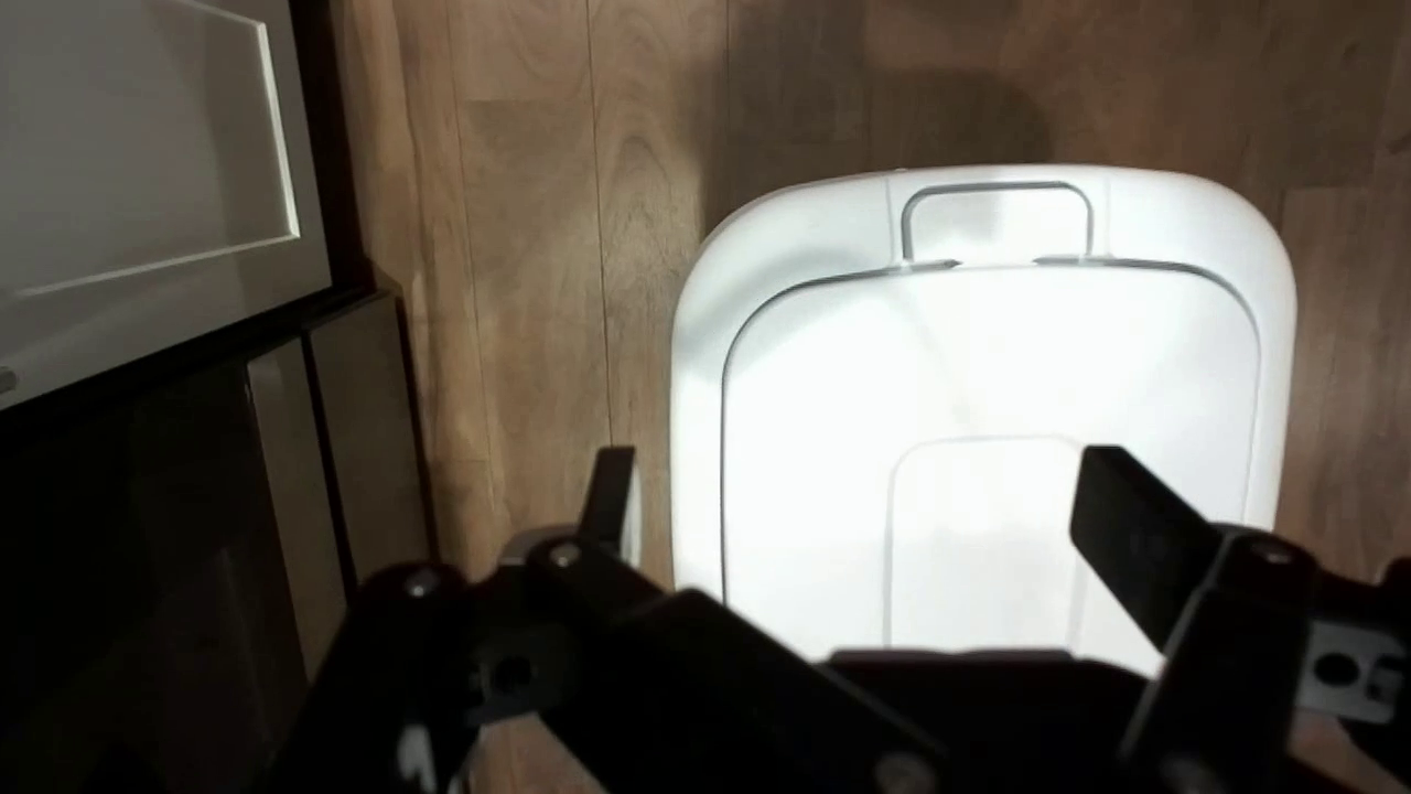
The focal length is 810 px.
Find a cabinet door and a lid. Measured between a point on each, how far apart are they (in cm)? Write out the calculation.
Cabinet door: pixel (143, 165), depth ≈ 54.6 cm
Lid: pixel (837, 363), depth ≈ 38.7 cm
Gap in the image plane ≈ 46.5 cm
Depth gap = 54.6 − 38.7 = 15.9 cm
Straight-line distance = √(gap in the image plane² + depth gap²) = √(46.5² + 15.9²) = 49.1 cm
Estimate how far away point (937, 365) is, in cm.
38.9
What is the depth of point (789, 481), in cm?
40.2
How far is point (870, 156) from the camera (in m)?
0.926
